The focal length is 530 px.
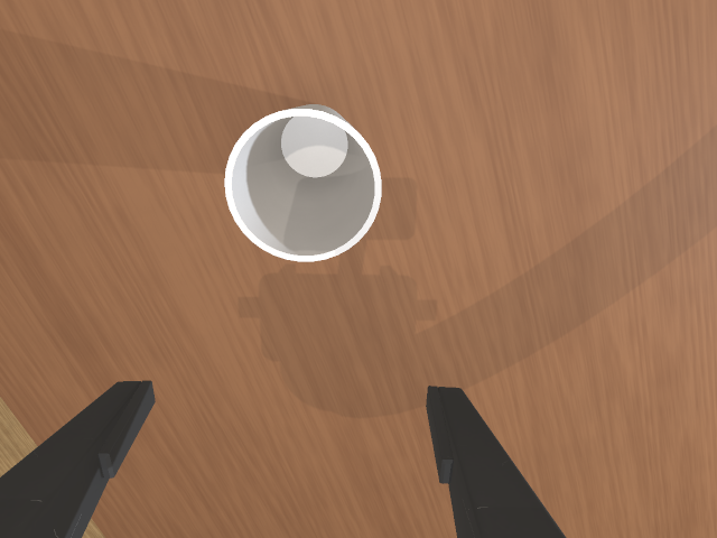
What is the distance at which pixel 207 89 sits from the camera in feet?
1.035

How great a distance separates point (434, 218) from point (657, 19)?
17.3cm

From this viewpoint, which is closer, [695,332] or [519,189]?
[519,189]

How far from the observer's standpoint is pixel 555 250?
0.365m

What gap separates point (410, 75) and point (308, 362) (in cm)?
21.4

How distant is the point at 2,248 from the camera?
0.351 m

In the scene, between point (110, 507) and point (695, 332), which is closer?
point (695, 332)

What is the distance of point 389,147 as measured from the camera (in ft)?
1.092

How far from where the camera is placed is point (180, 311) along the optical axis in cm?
37.4

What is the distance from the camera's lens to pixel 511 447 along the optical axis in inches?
17.10

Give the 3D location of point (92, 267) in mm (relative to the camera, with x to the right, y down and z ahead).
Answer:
(-182, -1, 358)

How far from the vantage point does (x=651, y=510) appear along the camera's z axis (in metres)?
0.468

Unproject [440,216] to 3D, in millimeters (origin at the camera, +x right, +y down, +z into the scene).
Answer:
(55, -35, 352)

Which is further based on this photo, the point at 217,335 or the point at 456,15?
the point at 217,335

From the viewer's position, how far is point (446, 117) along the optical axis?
1.071ft

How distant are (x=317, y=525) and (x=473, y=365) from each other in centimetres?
20.5

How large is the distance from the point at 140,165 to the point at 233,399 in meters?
0.187

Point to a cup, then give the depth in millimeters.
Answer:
[303, 184], 320 millimeters
